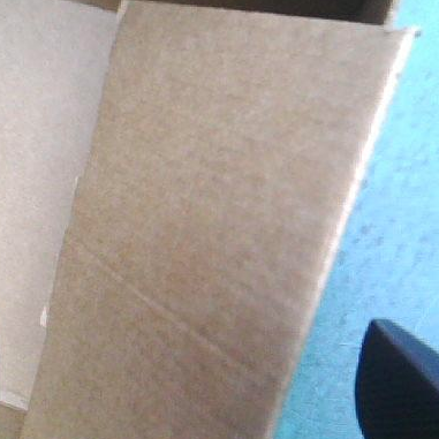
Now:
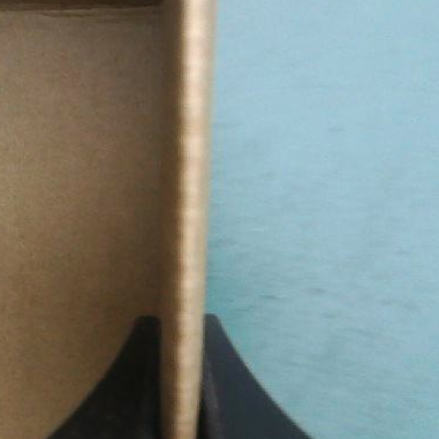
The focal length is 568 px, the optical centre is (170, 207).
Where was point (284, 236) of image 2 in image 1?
out of view
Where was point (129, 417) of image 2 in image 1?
on the gripper
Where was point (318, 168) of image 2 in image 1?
out of view
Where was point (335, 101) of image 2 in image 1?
out of view
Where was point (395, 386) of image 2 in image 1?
out of view
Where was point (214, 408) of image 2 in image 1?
on the gripper
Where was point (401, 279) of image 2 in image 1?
out of view
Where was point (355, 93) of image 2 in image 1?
out of view
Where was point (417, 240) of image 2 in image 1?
out of view
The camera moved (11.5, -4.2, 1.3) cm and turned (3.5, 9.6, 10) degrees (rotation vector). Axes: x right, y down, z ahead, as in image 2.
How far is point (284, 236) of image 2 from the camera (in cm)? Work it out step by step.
Same point in image 1: out of view, so can't triangulate
Estimated depth ≈ 24.8 cm
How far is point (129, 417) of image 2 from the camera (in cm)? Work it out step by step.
Same point in image 1: it moves with the camera, so can't triangulate
Estimated depth ≈ 8.0 cm
